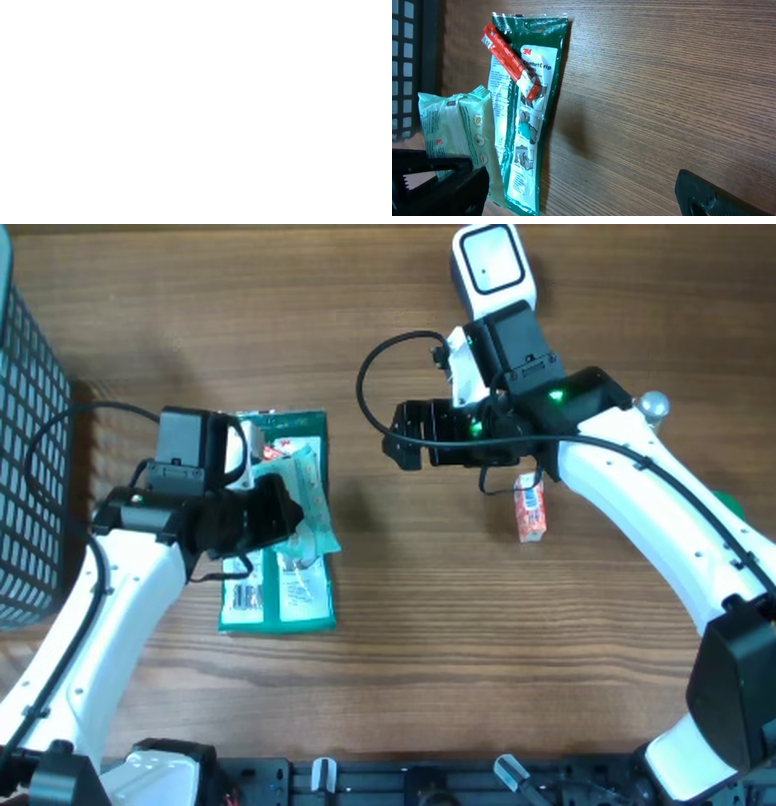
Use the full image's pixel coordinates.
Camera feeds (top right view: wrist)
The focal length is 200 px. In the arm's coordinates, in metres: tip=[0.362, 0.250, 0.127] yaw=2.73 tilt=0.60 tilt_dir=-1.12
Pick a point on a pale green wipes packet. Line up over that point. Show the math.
Pale green wipes packet: pixel (455, 127)
Going straight down, the gripper lands at: (639, 133)
Error right in the picture ≈ -0.150 m
Error up in the picture ≈ 0.011 m
Picture right, in the arm's axes = (cos(yaw), sin(yaw)) = (cos(2.73), sin(2.73)) = (-0.916, 0.400)
Picture up, in the arm's axes = (-sin(yaw), cos(yaw)) = (-0.400, -0.916)
Move = error right × picture right + error up × picture up = -0.150 × (-0.916, 0.400) + 0.011 × (-0.400, -0.916) = (0.133, -0.070) m
Goal = tip + move = (0.362, 0.250) + (0.133, -0.070) = (0.495, 0.180) m
Distance to move = √(0.133² + (-0.070)²) = 0.150 m
Lined up before moving (within 0.02 m)? 0.150 ≥ 0.02, so no
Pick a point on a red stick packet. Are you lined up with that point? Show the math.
Red stick packet: pixel (509, 60)
Going straight down, the gripper lands at: (639, 133)
Error right in the picture ≈ -0.176 m
Error up in the picture ≈ 0.091 m
Picture right, in the arm's axes = (cos(yaw), sin(yaw)) = (cos(2.73), sin(2.73)) = (-0.916, 0.400)
Picture up, in the arm's axes = (-sin(yaw), cos(yaw)) = (-0.400, -0.916)
Move = error right × picture right + error up × picture up = -0.176 × (-0.916, 0.400) + 0.091 × (-0.400, -0.916) = (0.125, -0.154) m
Goal = tip + move = (0.362, 0.250) + (0.125, -0.154) = (0.487, 0.096) m
Distance to move = √(0.125² + (-0.154)²) = 0.198 m
Lined up (within 0.02 m)? 0.198 ≥ 0.02, so no
